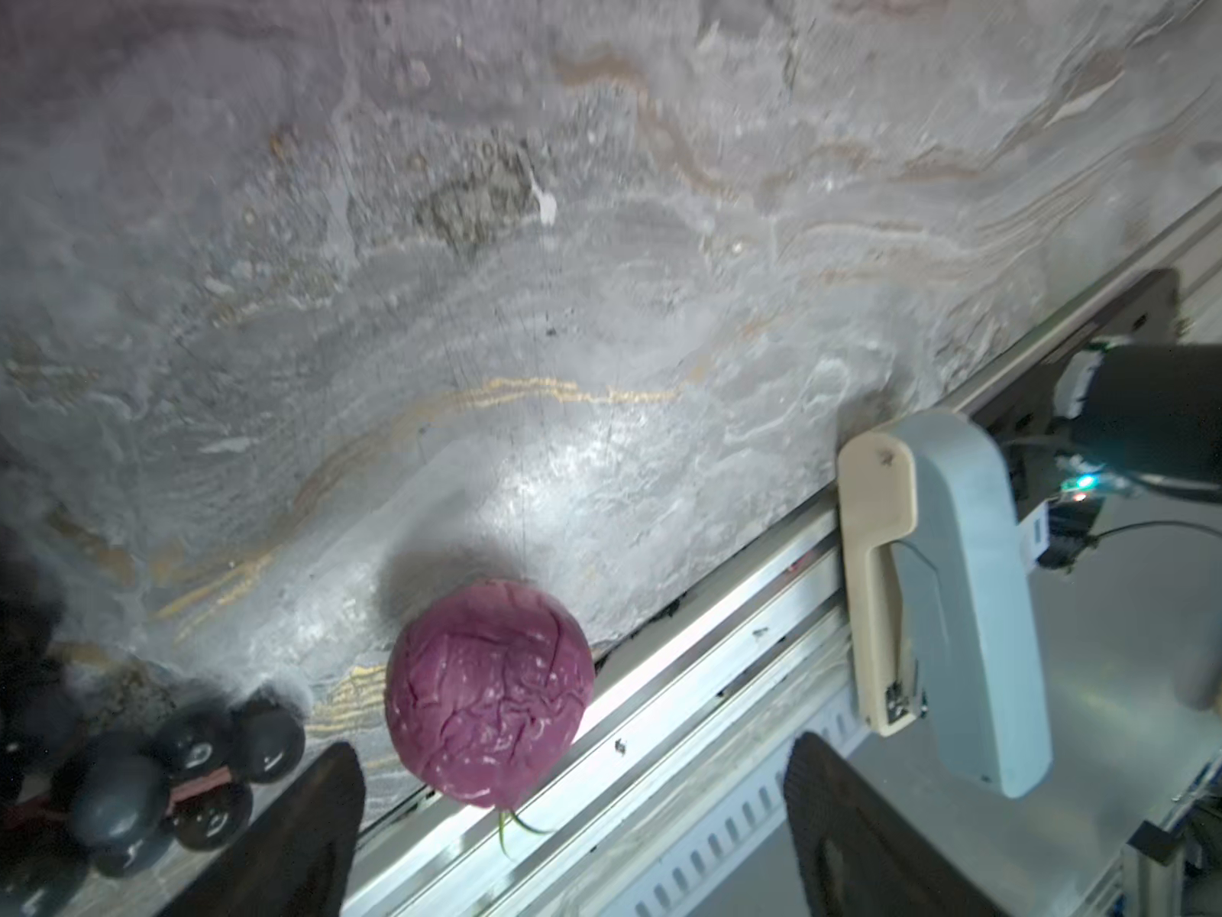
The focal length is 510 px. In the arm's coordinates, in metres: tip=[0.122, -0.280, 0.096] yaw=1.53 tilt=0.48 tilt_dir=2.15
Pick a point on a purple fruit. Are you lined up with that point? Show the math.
Purple fruit: at (489, 698)
Going straight down, the gripper lands at: (509, 662)
Gap right in the image ≈ -0.006 m
Gap up in the image ≈ -0.008 m
Image right, in the arm's axes = (cos(yaw), sin(yaw)) = (cos(1.53), sin(1.53)) = (0.041, 0.999)
Image up, in the arm's axes = (-sin(yaw), cos(yaw)) = (-0.999, 0.041)
Move = gap right × image right + gap up × image up = -0.006 × (0.041, 0.999) + (-0.008) × (-0.999, 0.041) = (0.008, -0.006) m
New position = tip + move = (0.122, -0.280) + (0.008, -0.006) = (0.130, -0.286) m
Distance to move = √(0.008² + (-0.006)²) = 0.010 m
Lined up (within 0.02 m)? 0.010 < 0.02, so yes
